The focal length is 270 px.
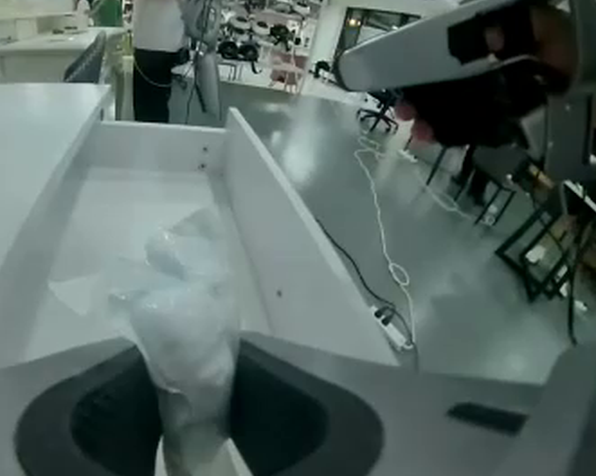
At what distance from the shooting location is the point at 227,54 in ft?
10.536

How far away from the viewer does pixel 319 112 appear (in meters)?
3.508

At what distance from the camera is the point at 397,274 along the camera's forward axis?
4.870 ft

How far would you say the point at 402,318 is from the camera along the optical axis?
4.178ft

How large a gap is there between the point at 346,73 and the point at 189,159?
327mm

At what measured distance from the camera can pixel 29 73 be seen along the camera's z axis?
0.466 meters

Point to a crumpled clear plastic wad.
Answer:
(189, 336)

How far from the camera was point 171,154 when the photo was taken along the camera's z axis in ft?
1.238

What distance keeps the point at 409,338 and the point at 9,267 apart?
133.5cm

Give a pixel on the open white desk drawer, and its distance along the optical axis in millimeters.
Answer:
(123, 213), 295 millimeters

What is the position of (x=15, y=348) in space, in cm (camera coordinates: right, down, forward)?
(-21.6, 10.7, 13.8)

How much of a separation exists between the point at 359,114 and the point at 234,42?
207.2 cm

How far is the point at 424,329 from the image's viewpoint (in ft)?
4.162

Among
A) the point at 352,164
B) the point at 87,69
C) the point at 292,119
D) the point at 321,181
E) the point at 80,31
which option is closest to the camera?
the point at 87,69

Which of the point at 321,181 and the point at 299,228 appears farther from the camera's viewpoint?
the point at 321,181

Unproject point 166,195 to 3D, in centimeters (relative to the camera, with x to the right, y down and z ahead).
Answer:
(-18.6, -5.9, 35.3)

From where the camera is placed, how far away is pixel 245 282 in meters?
0.305

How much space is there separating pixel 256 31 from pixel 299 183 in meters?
2.807

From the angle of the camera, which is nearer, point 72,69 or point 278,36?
point 72,69
